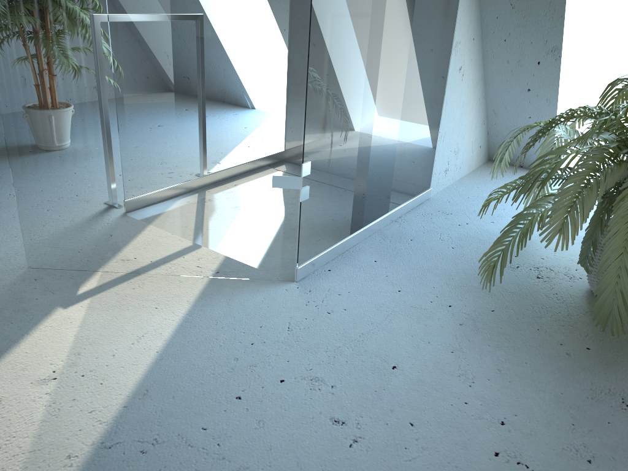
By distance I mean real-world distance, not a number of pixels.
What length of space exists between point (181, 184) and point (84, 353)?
641 millimetres

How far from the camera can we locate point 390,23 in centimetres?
210

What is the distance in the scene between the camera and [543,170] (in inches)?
73.8

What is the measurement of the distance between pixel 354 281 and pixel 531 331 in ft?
2.14

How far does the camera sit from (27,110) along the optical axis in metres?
1.79

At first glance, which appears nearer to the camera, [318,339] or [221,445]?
[221,445]

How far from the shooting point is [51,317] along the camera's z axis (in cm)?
176

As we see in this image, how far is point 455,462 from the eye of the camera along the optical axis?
51.8 inches

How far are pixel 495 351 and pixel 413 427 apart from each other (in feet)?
1.55

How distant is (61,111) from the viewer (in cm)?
180

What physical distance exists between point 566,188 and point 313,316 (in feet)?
3.01

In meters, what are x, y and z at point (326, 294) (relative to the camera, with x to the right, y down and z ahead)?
(0.05, 0.22, 2.00)

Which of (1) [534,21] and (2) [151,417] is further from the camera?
(1) [534,21]

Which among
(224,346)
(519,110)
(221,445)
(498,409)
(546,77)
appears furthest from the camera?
(519,110)

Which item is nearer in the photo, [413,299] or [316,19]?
[316,19]

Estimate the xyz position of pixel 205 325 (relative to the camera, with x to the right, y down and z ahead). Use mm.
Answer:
(-355, 293, 1772)

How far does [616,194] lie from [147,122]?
1595 mm

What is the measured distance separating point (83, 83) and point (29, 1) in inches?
10.7

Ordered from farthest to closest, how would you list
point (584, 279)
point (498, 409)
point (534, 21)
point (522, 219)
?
1. point (534, 21)
2. point (584, 279)
3. point (522, 219)
4. point (498, 409)

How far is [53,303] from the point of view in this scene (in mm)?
1836

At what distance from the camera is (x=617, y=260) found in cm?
165

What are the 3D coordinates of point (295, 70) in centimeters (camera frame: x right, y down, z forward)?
(-6, -53, 174)

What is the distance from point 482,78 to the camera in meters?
3.17
